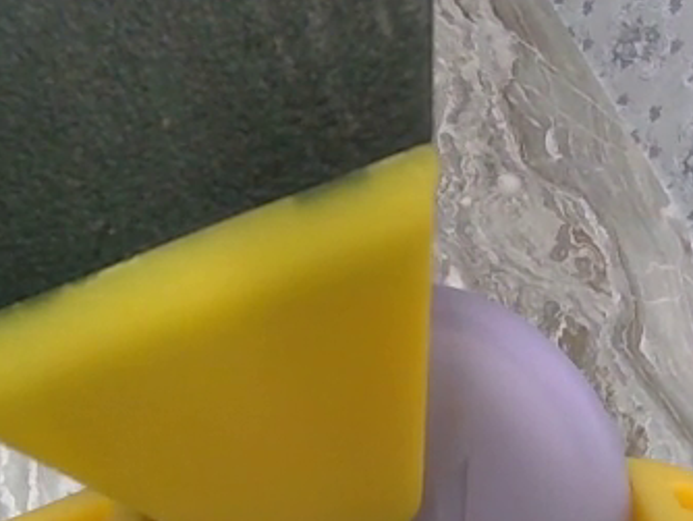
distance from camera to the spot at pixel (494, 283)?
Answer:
Roughly 47.8 cm
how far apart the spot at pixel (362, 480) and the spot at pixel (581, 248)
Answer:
Roughly 49.2 cm
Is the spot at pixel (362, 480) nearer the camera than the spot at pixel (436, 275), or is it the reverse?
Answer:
The spot at pixel (362, 480)
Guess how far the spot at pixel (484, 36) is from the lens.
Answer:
Roughly 61.1 cm
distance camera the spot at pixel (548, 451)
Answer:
Roughly 7.6 cm
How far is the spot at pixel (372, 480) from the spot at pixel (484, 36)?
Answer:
Roughly 58.6 cm
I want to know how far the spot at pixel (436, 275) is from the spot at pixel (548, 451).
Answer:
Roughly 38.5 cm
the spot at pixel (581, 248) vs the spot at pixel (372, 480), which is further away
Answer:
The spot at pixel (581, 248)
